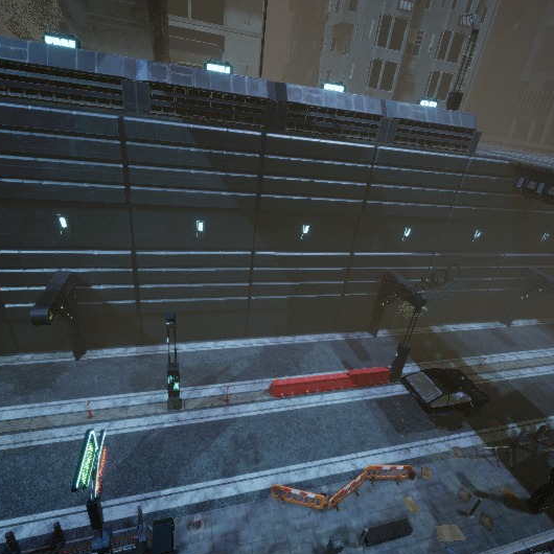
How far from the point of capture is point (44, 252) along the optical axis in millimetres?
15727

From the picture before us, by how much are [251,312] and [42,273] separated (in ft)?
34.9

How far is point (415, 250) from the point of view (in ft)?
69.6

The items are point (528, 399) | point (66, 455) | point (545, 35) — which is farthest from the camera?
point (545, 35)

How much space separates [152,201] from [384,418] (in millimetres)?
15456

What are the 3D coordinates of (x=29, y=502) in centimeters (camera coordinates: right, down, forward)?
(-856, 783, 1172)

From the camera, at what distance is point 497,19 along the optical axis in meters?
41.8

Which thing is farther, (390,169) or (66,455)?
(390,169)

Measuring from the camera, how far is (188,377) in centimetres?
1762

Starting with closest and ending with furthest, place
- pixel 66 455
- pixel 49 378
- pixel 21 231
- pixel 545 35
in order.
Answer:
1. pixel 66 455
2. pixel 21 231
3. pixel 49 378
4. pixel 545 35

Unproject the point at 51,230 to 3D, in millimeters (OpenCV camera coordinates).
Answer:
(-10188, -2091, 15537)

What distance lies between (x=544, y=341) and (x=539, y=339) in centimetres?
29

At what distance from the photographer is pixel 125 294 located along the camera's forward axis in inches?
693

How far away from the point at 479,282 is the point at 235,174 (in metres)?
19.0

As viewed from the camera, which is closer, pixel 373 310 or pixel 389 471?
pixel 389 471

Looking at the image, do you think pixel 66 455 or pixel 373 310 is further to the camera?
pixel 373 310

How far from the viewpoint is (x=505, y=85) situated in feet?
141

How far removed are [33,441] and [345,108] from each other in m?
20.1

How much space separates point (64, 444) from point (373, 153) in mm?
19324

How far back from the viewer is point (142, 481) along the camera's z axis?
1270 cm

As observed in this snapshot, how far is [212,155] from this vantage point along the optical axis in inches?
610

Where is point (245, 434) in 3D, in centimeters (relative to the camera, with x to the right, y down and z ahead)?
(-141, 709, 1495)

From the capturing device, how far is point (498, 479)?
1420cm
